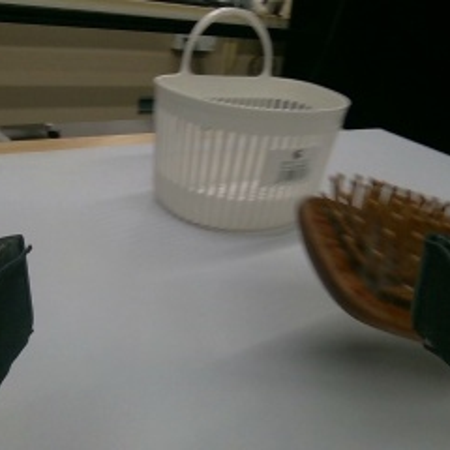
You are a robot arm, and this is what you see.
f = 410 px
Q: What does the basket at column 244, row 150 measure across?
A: 15.6 cm
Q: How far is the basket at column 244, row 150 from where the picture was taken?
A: 28.7 cm
